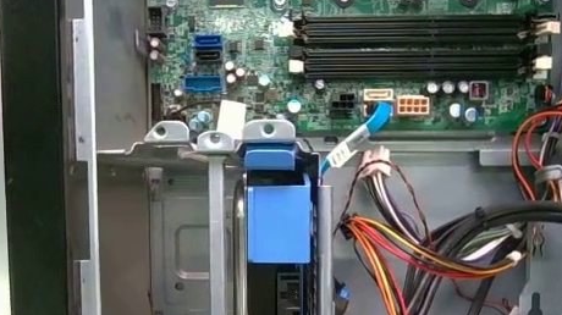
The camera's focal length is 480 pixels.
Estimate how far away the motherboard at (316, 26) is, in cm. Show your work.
True span ~ 23.9 cm
Endpoints: (148, 26), (558, 26)
Apparent span = 558 - 148 = 410 px
Depth = focal length * true span / apparent span = 480 * 23.9 / 410 = 28.0 cm
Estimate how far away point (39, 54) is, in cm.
14.7
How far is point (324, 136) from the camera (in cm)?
30.6
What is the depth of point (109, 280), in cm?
23.4
